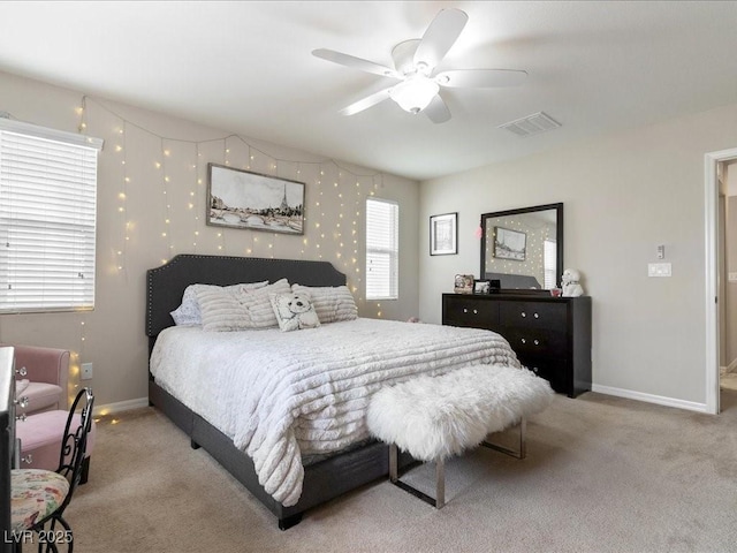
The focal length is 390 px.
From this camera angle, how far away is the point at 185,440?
2.55 meters

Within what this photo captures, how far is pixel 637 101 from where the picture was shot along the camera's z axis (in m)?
3.05

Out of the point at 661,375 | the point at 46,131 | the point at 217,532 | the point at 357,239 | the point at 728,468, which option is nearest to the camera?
the point at 217,532

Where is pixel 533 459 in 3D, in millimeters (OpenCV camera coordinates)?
(958, 1059, 2289)

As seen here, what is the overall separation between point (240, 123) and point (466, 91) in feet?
6.51

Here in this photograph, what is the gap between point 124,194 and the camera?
10.4 ft

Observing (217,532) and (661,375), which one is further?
(661,375)

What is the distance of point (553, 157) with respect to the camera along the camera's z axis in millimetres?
4137

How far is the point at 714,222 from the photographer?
3.13m

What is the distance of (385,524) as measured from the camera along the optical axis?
1.68 metres

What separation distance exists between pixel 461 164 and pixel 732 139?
2.39 m

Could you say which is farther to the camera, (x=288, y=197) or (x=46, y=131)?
(x=288, y=197)

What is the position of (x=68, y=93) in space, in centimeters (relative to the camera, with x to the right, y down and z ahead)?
(-223, -136, 293)

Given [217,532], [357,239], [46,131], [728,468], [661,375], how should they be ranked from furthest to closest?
[357,239]
[661,375]
[46,131]
[728,468]
[217,532]

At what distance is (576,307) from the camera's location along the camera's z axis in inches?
141

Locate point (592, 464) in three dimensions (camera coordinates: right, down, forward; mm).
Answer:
(1264, 1062, 2227)

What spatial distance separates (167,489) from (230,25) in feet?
8.11

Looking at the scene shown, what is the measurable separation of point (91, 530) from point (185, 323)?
1.76 meters

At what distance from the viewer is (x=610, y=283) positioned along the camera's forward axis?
3.72 metres

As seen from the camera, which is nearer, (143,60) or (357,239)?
(143,60)

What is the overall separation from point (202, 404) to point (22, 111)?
2458 millimetres

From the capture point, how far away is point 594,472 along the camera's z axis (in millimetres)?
2131

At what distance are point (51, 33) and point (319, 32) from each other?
60.8 inches
